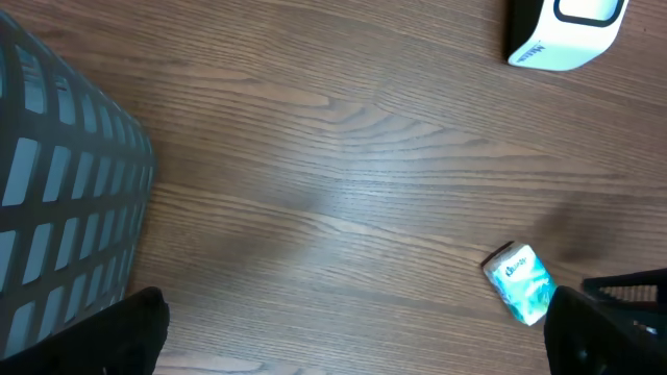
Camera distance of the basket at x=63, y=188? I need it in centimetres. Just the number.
15.6
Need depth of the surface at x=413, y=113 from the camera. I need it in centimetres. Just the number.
37.1
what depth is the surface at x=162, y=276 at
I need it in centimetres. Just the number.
33.4
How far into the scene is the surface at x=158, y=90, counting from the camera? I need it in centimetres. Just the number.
33.3
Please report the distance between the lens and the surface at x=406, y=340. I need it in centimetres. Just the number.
37.1
